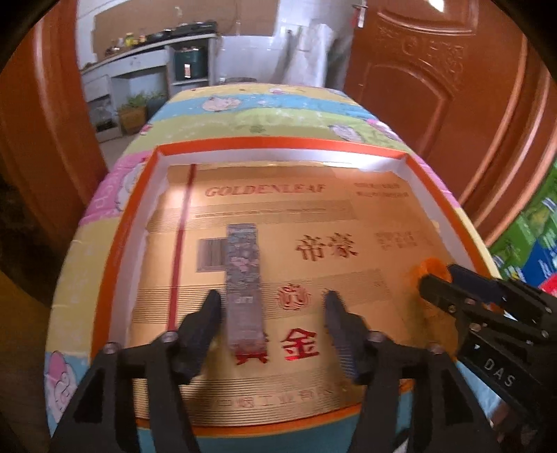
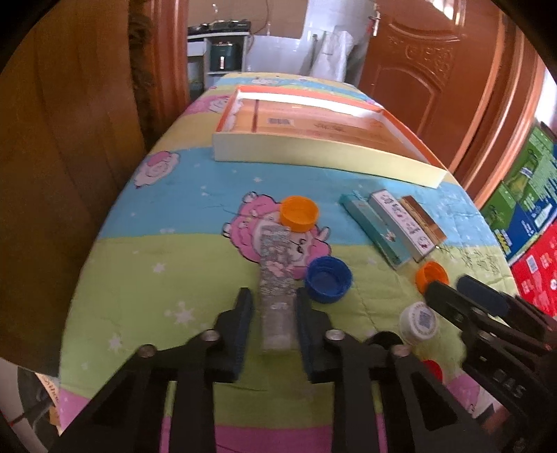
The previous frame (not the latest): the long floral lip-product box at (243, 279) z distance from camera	113 mm
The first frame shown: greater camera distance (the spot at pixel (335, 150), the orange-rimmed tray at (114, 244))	the spot at pixel (335, 150)
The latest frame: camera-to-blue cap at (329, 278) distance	136 mm
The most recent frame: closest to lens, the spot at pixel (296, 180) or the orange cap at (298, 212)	the orange cap at (298, 212)
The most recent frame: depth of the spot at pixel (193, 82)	1435 mm
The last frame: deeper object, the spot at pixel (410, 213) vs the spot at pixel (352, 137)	the spot at pixel (352, 137)
